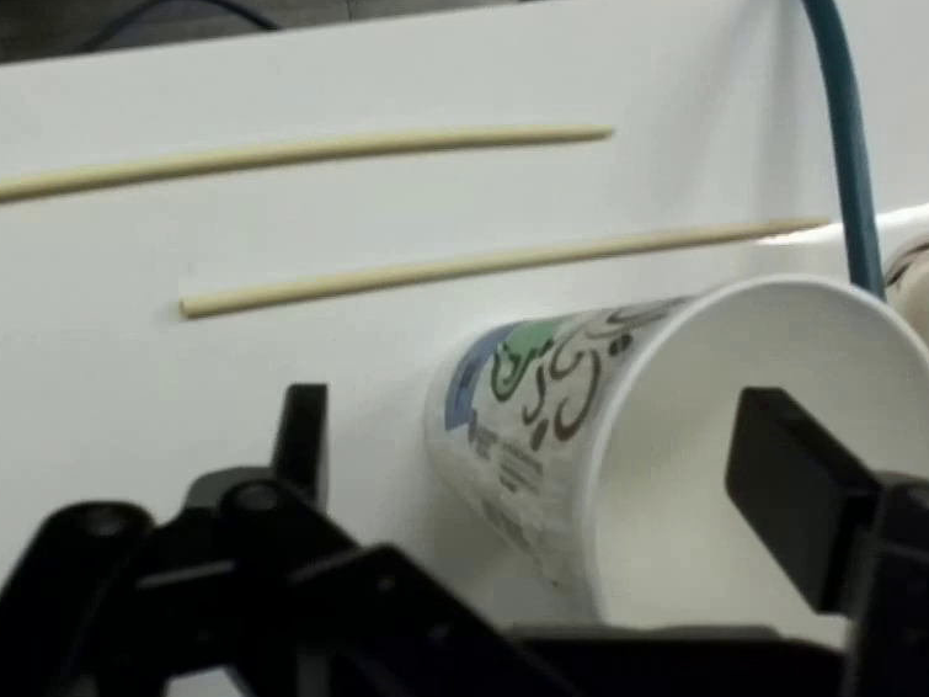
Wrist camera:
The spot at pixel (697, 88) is 0 centimeters above the work surface.
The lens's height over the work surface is 25 centimeters.
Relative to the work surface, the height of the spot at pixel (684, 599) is 6 centimeters.
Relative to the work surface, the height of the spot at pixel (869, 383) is 10 centimeters.
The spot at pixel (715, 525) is 5 centimeters above the work surface.
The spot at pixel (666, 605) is 6 centimeters above the work surface.
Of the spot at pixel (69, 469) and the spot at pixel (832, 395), the spot at pixel (69, 469) is lower.
